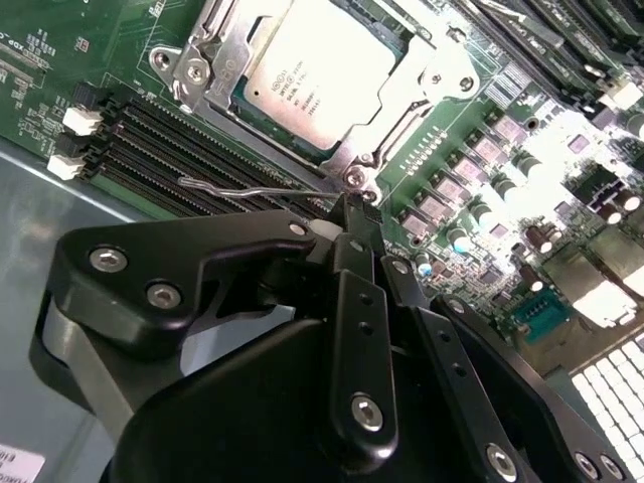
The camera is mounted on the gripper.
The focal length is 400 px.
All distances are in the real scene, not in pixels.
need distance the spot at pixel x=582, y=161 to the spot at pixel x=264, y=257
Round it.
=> Approximately 6 in
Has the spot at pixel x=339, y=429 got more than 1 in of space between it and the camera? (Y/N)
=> Y
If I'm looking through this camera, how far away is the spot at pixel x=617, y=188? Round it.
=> Approximately 6 in
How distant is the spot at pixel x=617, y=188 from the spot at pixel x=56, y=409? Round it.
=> Approximately 8 in
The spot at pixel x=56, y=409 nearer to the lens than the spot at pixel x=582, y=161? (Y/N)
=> Y
